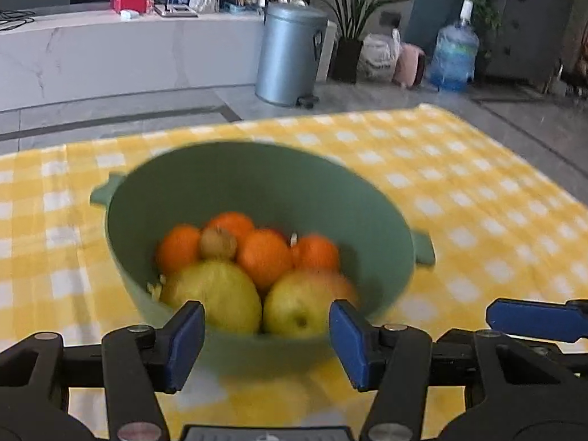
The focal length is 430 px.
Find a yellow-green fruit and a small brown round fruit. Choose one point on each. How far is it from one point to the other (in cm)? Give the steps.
Yellow-green fruit: at (228, 295), depth: about 24.0 cm
Small brown round fruit: at (218, 245), depth: about 27.5 cm
Difference across the image: about 2.7 cm
Depth difference = 27.5 - 24.0 = 3.5 cm
Distance = sqrt(difference across the image^2 + depth difference^2) = sqrt(2.7^2 + 3.5^2) = 4.4 cm
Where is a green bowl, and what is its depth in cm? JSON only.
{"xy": [288, 189], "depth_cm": 35.4}
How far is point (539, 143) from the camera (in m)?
2.067
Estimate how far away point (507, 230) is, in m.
0.445
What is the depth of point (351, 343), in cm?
11.0
